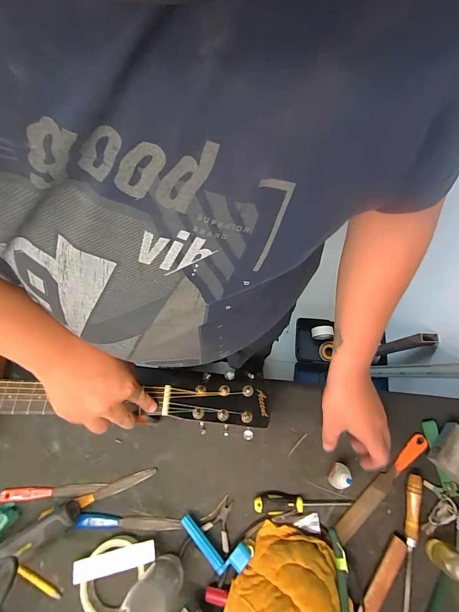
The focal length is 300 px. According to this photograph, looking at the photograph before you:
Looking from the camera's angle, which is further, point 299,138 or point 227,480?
point 227,480

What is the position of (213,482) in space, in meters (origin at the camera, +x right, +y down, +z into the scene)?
(-0.023, 0.288, 0.526)

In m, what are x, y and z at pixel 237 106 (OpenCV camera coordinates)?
(0.004, -0.098, 0.140)

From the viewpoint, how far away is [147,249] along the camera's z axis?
0.219 metres

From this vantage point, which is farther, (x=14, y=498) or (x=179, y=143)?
(x=14, y=498)

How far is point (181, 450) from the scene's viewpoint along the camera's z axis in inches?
21.58

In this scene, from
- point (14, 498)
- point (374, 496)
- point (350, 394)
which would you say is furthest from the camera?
point (14, 498)

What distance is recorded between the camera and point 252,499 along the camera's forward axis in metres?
0.512

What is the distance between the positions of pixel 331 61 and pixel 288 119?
1.19 inches

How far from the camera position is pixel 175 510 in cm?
52.0

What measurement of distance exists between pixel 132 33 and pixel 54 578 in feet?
2.261

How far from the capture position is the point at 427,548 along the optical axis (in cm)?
45.2

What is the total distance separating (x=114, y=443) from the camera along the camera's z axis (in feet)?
1.871

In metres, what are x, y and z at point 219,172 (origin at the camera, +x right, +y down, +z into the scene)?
(-0.005, -0.077, 0.167)

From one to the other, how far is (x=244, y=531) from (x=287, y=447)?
136 millimetres

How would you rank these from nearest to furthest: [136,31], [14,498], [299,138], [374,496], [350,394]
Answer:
[136,31], [299,138], [350,394], [374,496], [14,498]

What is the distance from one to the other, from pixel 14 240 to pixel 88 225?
0.265 feet

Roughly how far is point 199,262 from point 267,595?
0.492 m

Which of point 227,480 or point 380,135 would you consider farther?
point 227,480

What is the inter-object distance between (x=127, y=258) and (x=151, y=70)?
0.417 ft

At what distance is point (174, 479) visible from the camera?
0.533m

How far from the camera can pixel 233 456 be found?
1.761ft

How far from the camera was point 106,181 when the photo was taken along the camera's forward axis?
18.2 centimetres
